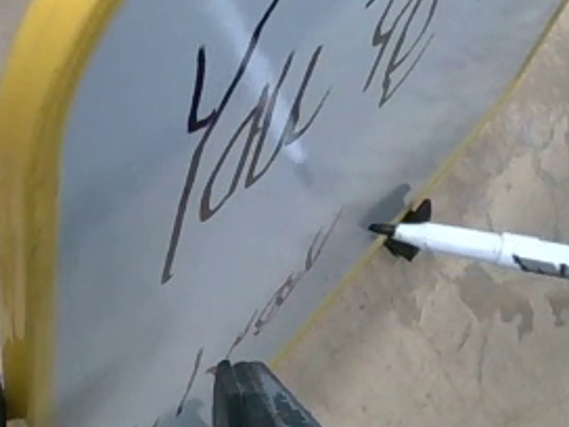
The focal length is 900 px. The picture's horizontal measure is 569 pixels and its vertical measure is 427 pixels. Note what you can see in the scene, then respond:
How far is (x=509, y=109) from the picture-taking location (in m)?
0.517

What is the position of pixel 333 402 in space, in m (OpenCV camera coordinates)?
(0.020, 0.083, 0.396)

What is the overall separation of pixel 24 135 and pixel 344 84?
0.097 metres

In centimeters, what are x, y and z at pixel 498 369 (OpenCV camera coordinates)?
(10.2, 7.6, 44.9)

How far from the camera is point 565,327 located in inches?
18.90

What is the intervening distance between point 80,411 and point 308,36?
0.260 ft

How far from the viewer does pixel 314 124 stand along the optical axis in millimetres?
176

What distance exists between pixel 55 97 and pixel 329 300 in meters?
0.317

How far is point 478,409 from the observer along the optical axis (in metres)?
0.434

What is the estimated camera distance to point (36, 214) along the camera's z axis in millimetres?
98

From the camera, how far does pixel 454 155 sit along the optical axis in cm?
44.8

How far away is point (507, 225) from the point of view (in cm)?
48.5

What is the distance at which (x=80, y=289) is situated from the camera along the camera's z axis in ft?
0.406

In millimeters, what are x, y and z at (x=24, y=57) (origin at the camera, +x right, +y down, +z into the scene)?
(-25, -15, 84)

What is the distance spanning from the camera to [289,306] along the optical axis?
301mm
